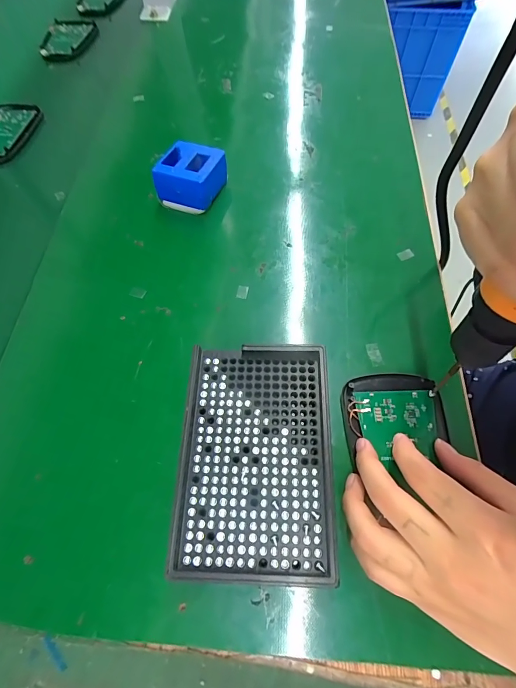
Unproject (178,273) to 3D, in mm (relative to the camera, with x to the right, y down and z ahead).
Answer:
(-68, -60, 306)

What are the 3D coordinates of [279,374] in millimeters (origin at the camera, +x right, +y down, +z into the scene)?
(14, 21, 243)

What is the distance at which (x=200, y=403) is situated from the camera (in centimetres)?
23.8

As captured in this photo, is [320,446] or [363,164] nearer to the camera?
[320,446]

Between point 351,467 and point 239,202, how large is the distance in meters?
0.252

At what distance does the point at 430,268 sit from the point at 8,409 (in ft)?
1.132

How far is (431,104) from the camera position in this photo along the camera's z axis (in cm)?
147.9

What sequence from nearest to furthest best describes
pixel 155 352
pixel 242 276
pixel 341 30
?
pixel 155 352 < pixel 242 276 < pixel 341 30

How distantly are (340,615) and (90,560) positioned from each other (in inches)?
5.72

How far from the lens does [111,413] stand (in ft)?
0.835

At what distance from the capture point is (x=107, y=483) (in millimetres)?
234

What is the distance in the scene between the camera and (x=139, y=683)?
0.186 metres

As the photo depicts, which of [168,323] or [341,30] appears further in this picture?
[341,30]

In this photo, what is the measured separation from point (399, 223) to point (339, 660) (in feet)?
1.020

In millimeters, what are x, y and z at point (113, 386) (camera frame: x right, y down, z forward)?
(-105, 31, 263)

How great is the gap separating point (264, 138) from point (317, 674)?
1.440 ft

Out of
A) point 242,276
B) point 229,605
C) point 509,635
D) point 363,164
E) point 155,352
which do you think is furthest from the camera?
point 363,164

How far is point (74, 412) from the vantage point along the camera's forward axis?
0.257 meters

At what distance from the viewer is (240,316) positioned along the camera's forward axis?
0.283 m

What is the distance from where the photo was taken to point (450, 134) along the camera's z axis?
4.923 ft

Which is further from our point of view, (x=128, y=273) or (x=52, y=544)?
(x=128, y=273)

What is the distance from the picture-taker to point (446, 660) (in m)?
0.184

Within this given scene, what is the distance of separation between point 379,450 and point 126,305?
8.60 inches
